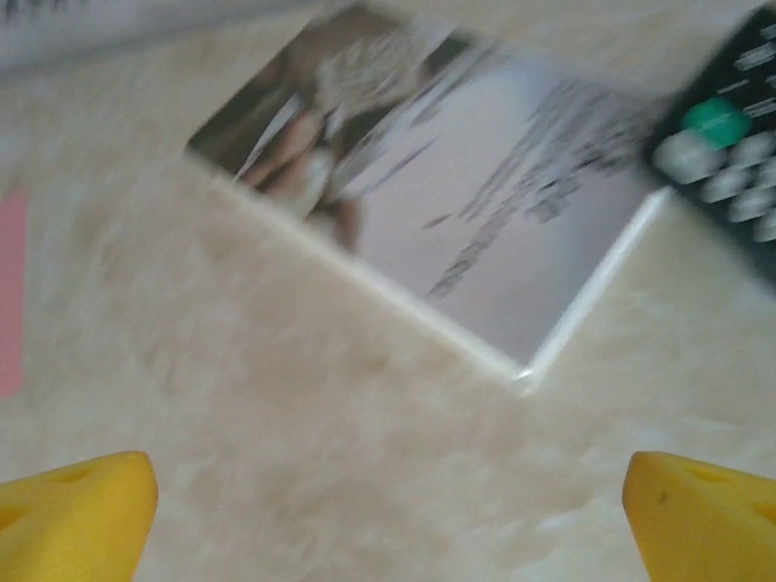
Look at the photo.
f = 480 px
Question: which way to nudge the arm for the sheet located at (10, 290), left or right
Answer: Left, as far as I can tell.

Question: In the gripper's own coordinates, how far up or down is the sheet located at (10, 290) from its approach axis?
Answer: It's 8.3 cm down in the gripper's frame.

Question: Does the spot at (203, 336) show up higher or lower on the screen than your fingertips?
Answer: In the photo, the spot at (203, 336) appears higher than the fingertips.

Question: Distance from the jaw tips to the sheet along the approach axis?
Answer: Estimated 26.5 cm.

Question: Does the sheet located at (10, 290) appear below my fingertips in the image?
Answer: No.

